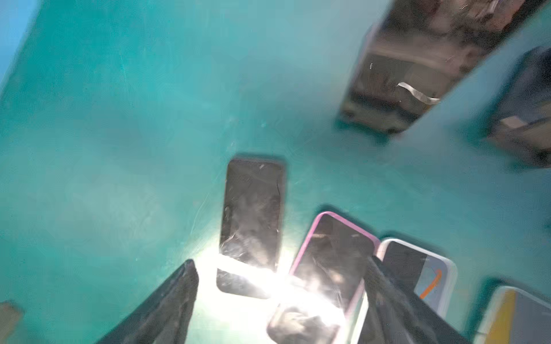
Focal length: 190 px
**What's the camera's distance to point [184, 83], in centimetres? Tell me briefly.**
From the lens, point [184, 83] is about 26 cm away.

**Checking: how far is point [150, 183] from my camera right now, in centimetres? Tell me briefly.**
From where the picture was taken, point [150, 183] is about 25 cm away.

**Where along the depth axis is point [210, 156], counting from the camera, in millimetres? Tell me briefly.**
Relative to the camera, point [210, 156] sits at a depth of 244 mm.

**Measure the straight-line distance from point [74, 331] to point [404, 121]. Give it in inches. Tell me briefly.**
The 3D distance between point [74, 331] and point [404, 121] comes to 18 in.

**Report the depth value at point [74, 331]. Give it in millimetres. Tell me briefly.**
The range from the camera to point [74, 331] is 243 mm.

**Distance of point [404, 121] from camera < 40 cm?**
Yep

